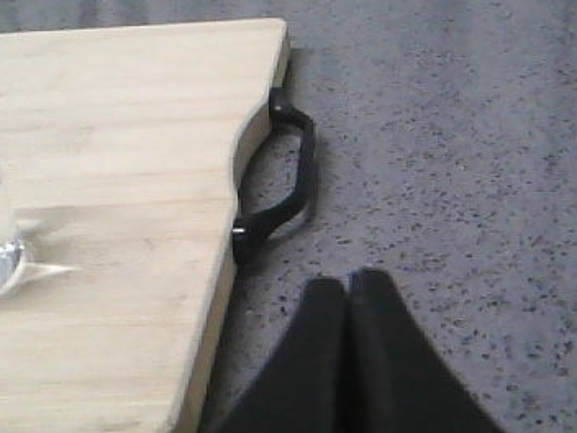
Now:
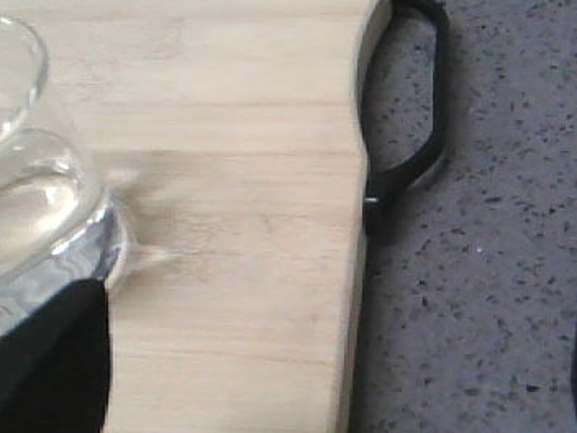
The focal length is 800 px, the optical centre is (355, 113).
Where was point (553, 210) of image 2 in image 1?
[392, 245]
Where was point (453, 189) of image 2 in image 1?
[312, 237]
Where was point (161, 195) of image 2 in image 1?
[60, 233]
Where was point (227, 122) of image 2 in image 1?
[122, 185]
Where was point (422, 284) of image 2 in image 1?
[281, 298]
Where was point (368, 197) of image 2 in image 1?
[236, 228]
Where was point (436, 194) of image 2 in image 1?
[298, 240]
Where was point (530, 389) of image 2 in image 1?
hidden
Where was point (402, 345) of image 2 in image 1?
[260, 337]
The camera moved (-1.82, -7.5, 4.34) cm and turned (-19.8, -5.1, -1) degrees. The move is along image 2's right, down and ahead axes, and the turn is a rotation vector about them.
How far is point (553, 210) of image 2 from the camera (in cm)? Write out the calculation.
Match in image 1: (392, 245)
Lens distortion: small
Without the rotation = (392, 245) rotated by (19.8, 5.1, 1) degrees = (465, -33)
Shift in y = -33 - 210 = -243 px
Pixels from centre = -33 - 113 = -146 px
Depth = (focal length * move down - pixels from centre * move ahead) / shift = (800 * (-7.5) - (-146) * 4.34) / (-243) = (-6000 - (-633.64)) / (-243) = -5366.36 / (-243) = 22.1 cm
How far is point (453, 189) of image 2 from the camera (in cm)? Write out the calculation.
Match in image 1: (312, 237)
Lens distortion: small
Without the rotation = (312, 237) rotated by (19.8, 5.1, 1) degrees = (384, -43)
Shift in y = -43 - 189 = -232 px
Pixels from centre = -43 - 113 = -156 px
Depth = (focal length * move down - pixels from centre * move ahead) / shift = (800 * (-7.5) - (-156) * 4.34) / (-232) = (-6000 - (-677.04)) / (-232) = -5322.96 / (-232) = 22.9 cm
